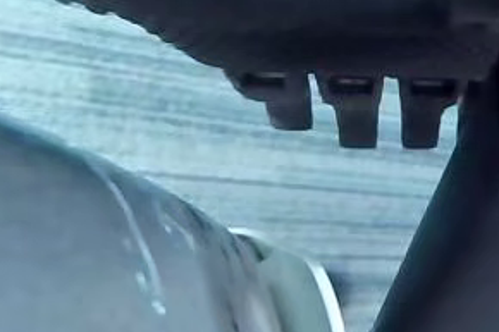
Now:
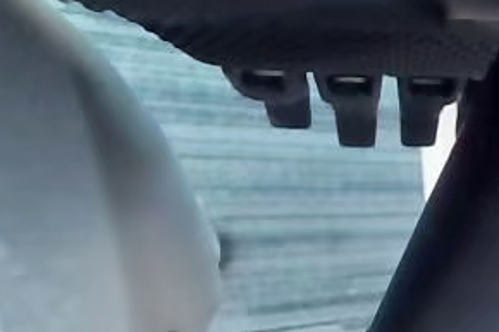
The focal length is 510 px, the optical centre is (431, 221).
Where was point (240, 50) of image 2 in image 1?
on the gripper
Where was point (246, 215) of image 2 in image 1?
[366, 255]
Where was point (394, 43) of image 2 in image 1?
on the gripper
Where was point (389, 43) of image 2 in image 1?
on the gripper
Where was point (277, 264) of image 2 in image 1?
hidden
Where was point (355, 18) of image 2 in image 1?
on the gripper
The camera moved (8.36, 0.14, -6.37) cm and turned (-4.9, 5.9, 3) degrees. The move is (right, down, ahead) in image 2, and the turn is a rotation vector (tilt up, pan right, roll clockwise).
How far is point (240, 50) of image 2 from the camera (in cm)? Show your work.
In image 1: it moves with the camera, so can't triangulate
Depth ≈ 8.1 cm
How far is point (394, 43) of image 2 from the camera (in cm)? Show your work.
In image 1: it moves with the camera, so can't triangulate
Depth ≈ 7.4 cm
